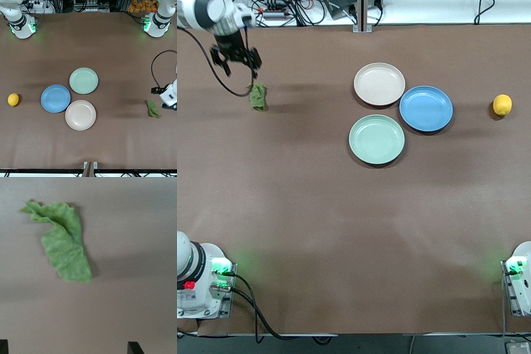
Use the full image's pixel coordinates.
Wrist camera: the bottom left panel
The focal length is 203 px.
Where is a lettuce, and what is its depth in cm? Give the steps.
Position in the image: (64, 241)
Opposite edges: (44, 204), (87, 281)
Size in the image = sqrt((87 - 44)^2 + (281 - 204)^2) = 88 px
Physical size: about 13.1 cm
Depth = focal length * physical size / size in the image = 203 * 13.1 / 88 = 30.2 cm
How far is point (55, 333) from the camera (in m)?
0.360
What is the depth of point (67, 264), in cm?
31.1
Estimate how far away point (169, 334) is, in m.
0.359
